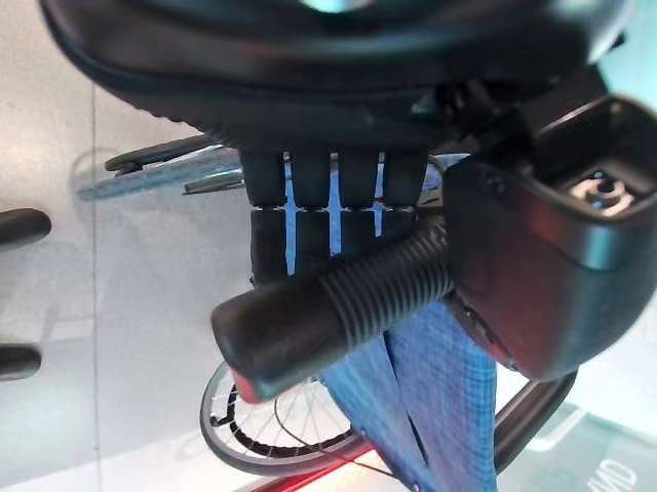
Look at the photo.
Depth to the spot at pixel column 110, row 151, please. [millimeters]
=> 566mm
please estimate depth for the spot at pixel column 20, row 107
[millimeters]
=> 488mm
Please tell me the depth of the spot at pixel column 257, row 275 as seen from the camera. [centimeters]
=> 11cm
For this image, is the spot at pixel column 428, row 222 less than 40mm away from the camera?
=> no
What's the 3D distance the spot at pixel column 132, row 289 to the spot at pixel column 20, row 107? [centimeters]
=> 35cm
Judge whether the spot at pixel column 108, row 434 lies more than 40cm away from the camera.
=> yes
